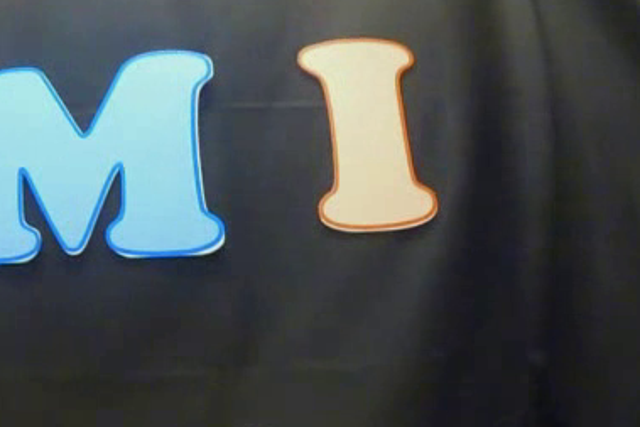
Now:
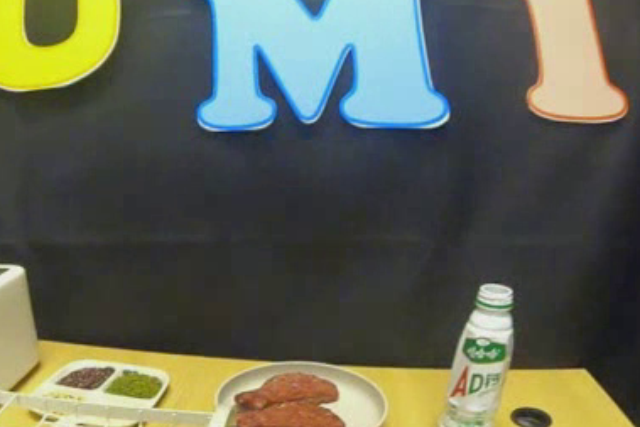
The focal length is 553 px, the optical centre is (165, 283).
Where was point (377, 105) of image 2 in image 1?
[145, 232]
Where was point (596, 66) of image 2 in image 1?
[402, 163]
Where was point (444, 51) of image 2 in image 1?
[225, 162]
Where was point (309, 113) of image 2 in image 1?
[74, 244]
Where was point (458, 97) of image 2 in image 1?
[238, 214]
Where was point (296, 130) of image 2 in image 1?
[61, 262]
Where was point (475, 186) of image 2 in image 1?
[261, 308]
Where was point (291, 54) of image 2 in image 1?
[57, 178]
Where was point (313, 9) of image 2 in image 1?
[83, 124]
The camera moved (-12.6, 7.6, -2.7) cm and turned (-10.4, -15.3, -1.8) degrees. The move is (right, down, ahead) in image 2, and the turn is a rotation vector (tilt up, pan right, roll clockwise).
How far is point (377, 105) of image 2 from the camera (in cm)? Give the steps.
Same point in image 1: (145, 232)
Lens distortion: too large to triangulate
Depth ≈ 67.6 cm
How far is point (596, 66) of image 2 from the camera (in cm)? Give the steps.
Same point in image 1: (402, 163)
Lens distortion: too large to triangulate
Depth ≈ 54.9 cm
